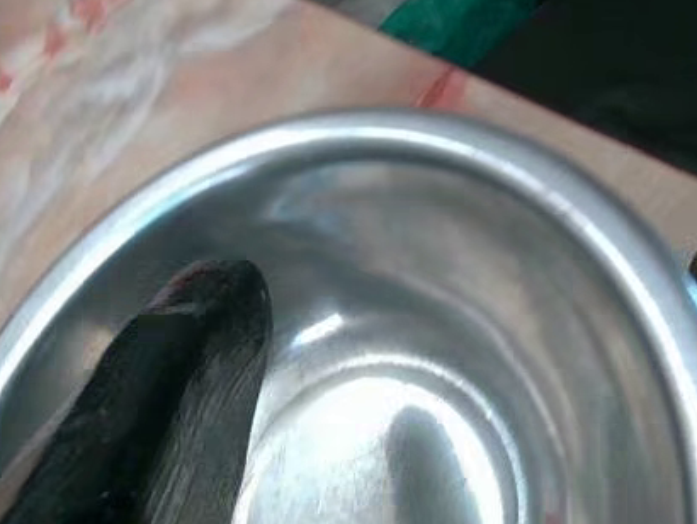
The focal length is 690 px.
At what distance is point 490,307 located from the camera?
12.0cm

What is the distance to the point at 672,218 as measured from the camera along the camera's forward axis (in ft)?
0.434

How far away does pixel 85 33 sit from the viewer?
0.833 ft

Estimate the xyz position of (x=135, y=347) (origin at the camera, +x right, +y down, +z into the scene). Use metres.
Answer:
(-0.022, 0.009, 0.073)

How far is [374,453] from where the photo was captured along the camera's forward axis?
13.4 centimetres

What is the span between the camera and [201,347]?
0.074 meters

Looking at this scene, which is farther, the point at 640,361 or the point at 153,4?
the point at 153,4

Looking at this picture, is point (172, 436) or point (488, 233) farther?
point (488, 233)

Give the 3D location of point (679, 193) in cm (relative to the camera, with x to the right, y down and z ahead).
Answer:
(6.7, -1.4, 13.4)

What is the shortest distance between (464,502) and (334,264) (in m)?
0.049

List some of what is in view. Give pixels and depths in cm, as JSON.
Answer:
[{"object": "bowl", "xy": [427, 472], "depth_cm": 12.9}]

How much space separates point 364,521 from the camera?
130 millimetres

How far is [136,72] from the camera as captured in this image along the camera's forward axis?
230mm

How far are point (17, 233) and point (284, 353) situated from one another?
117mm

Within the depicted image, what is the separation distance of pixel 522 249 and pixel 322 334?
51mm

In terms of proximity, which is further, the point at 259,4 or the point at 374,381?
the point at 259,4

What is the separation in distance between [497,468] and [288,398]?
0.148ft

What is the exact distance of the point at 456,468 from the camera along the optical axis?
0.127m
